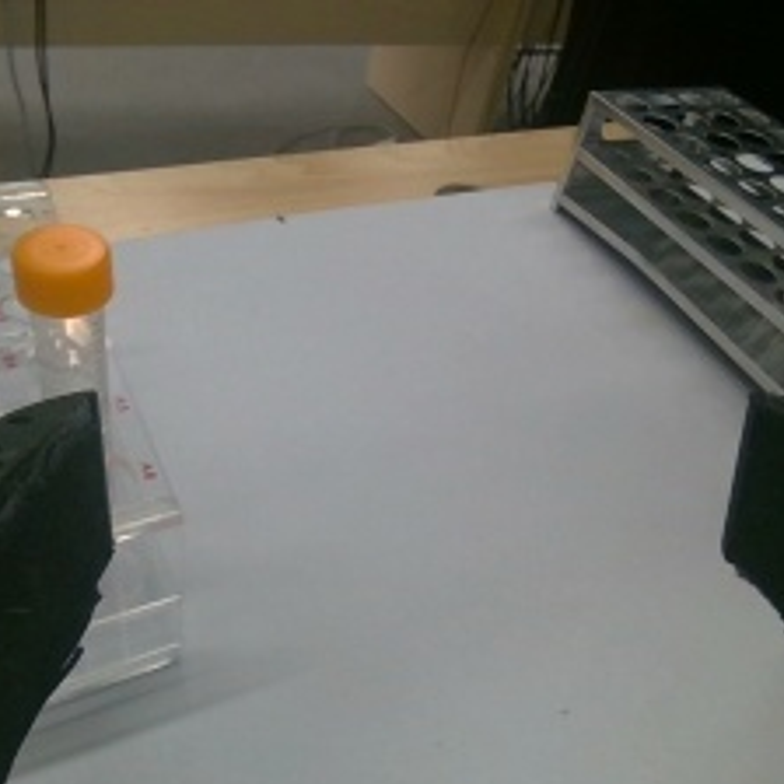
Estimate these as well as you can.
From the middle of the image, which direction, right or left, should a sideways sweep go so that it reaches the border having never met the small tube rack at pixel [719, 180]?
left
Which side of the frame should the arm head for if it wants to touch the orange cap at pixel [64, 253]: right or left?
left
